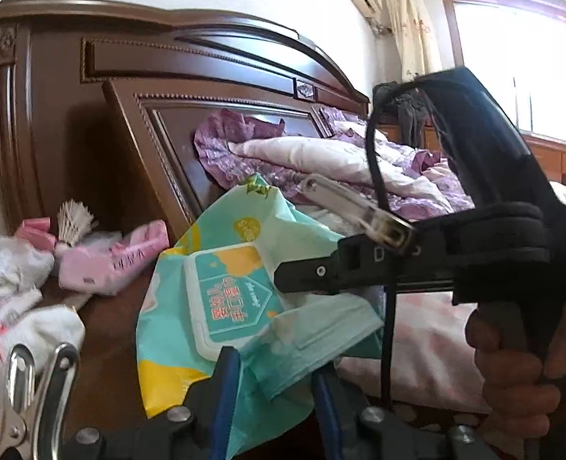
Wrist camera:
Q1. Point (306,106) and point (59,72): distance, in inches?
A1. 31.6

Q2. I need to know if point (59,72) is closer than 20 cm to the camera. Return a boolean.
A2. False

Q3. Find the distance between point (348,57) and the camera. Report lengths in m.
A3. 1.861

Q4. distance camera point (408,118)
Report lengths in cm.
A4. 234.9

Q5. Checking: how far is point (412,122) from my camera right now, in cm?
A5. 235.7

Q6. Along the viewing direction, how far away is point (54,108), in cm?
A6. 36.4

